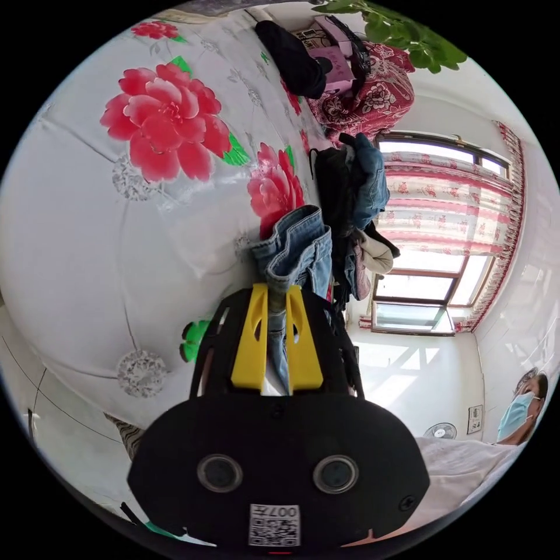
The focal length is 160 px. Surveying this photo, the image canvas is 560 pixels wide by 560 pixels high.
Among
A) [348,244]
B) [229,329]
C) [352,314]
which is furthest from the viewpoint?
[352,314]

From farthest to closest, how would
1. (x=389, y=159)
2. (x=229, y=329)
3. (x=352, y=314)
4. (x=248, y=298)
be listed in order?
(x=352, y=314) → (x=389, y=159) → (x=248, y=298) → (x=229, y=329)

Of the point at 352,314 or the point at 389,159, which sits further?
the point at 352,314

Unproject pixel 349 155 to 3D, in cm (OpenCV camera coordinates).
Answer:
(21.8, -41.2, 40.1)

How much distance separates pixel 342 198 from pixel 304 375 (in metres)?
0.552

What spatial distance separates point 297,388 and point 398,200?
206.0cm

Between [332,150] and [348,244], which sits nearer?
[332,150]

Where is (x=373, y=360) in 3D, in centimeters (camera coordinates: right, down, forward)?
(153.1, 126.9, 231.9)

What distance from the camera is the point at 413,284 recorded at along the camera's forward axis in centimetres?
223.4

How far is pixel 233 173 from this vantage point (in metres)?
0.141

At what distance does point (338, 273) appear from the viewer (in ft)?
2.520

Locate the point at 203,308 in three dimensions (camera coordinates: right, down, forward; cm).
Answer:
(-6.1, 1.8, 12.0)

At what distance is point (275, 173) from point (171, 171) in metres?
0.175

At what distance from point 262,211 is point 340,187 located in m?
0.397

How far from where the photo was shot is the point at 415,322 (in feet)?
8.474

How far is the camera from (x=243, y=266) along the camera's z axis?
16.8 cm

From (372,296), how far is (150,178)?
2973mm

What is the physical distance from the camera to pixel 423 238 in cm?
148.6

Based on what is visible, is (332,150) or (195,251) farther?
(332,150)

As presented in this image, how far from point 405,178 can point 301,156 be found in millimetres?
1678

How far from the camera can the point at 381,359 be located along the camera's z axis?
2.275 m

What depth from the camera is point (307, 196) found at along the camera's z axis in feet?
1.203

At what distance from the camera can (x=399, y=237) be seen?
1620 millimetres
